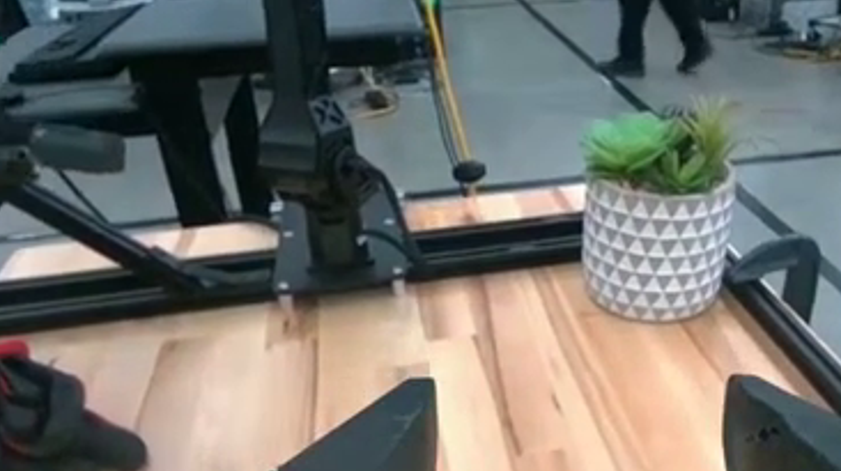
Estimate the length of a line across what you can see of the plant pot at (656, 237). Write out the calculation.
True size ≈ 12.6 cm
Edges: (584, 248), (727, 248)
Apparent size = 727 − 584 = 143 px
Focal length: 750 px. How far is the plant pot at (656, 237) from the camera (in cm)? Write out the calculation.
Distance = focal length × true size / apparent size = 750 × 12.6 / 143 = 66.1 cm
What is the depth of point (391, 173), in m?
3.137
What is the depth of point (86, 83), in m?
1.148
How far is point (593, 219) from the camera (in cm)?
66.5
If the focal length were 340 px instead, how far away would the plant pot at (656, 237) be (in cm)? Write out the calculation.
Distance = focal length × true size / apparent size = 340 × 12.6 / 143 = 30.0 cm
